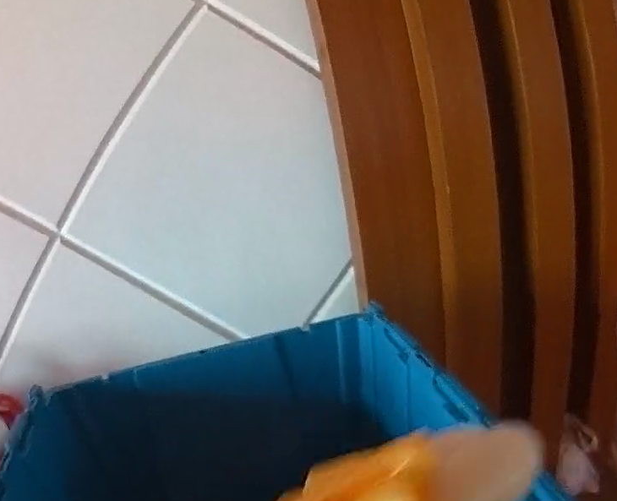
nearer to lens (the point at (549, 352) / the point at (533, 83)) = point at (533, 83)
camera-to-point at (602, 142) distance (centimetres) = 69.3
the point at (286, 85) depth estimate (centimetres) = 73.1
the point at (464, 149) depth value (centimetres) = 65.8
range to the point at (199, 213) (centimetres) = 73.9
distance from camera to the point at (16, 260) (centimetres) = 68.8
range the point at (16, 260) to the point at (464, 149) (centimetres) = 64.3
